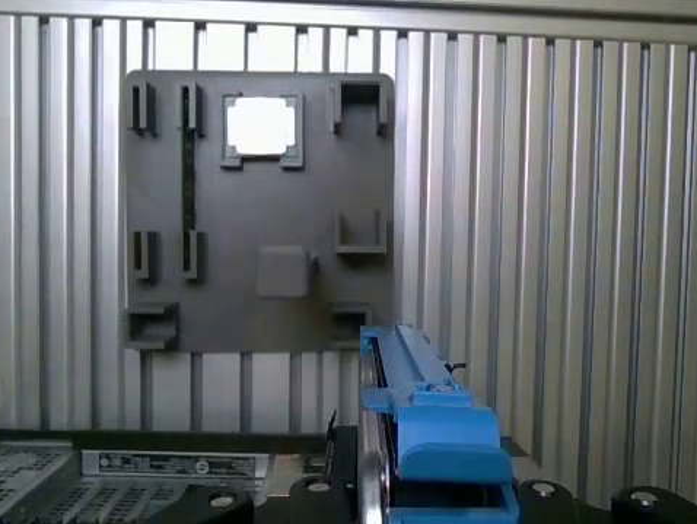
Estimate the true distance between the spot at pixel [598, 349] and the spot at pixel [320, 521]. Use inches.
About 17.0 inches

Please report the distance between the lens and the spot at pixel [314, 228]. Use inches.
About 17.6 inches

The spot at pixel [400, 165] to the spot at pixel [643, 203], how far, in inches?
About 8.1 inches

Compute the norm of the vector from the spot at pixel [430, 181] to the spot at pixel [314, 228]. Use inches.
About 4.0 inches

depth of the spot at pixel [400, 165]
Use inches.
About 18.0 inches

